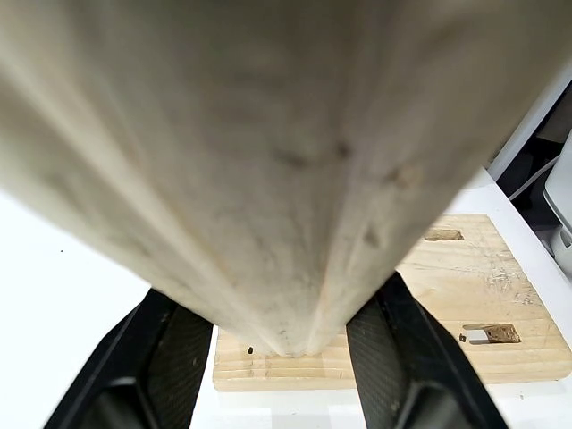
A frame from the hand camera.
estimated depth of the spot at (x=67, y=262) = 24.9 cm.
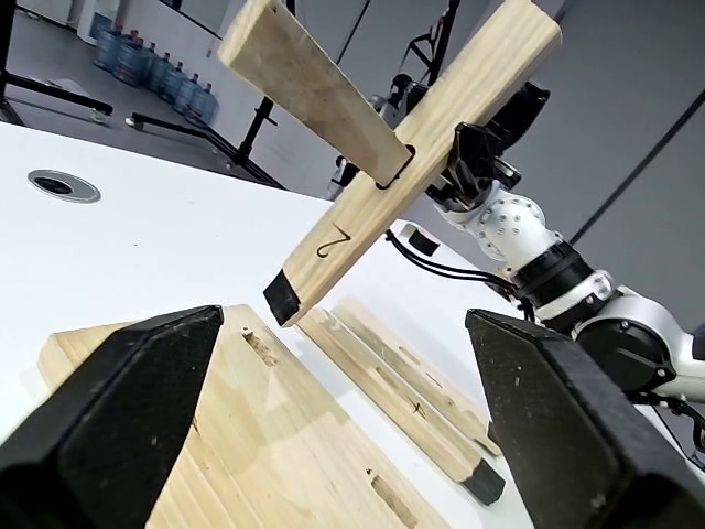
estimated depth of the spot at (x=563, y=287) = 30.5 cm.
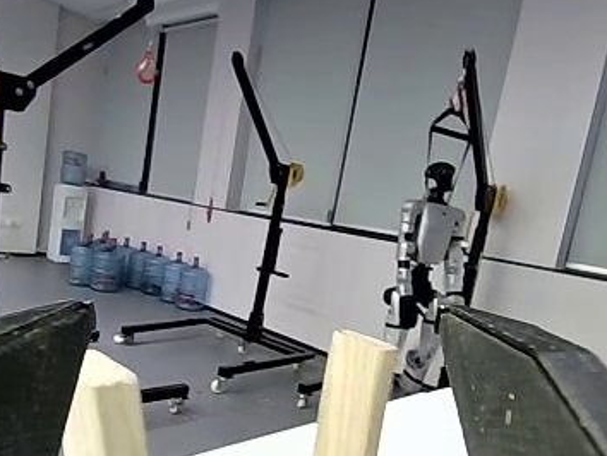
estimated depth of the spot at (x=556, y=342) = 7.2 cm.
